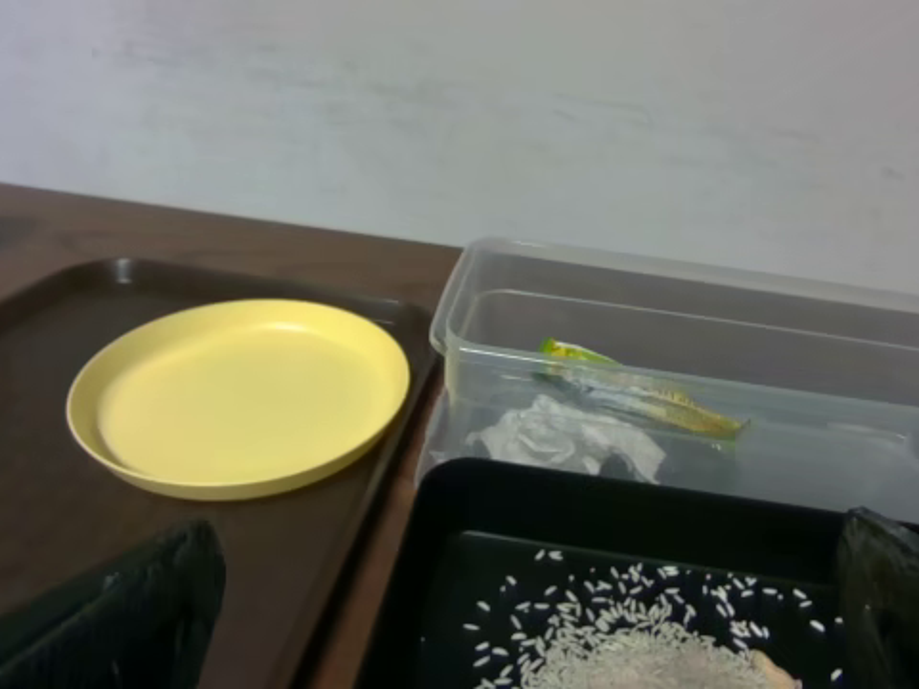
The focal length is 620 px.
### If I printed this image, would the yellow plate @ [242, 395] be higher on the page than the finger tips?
Yes.

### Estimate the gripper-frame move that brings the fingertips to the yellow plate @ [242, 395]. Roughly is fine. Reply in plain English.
Measured from the fingertips in the gripper's frame, the yellow plate @ [242, 395] lies 168 millimetres to the left, 115 millimetres down and 257 millimetres forward.

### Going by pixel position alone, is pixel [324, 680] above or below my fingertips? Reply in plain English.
In the image, pixel [324, 680] is below the fingertips.

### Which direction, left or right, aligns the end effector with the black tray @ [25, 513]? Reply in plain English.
In the photo, the black tray @ [25, 513] is found to the left of the gripper.

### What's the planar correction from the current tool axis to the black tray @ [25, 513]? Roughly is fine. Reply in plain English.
To center the black tray @ [25, 513] on the tool axis, the gripper moves 233 millimetres to the left and 124 millimetres down.

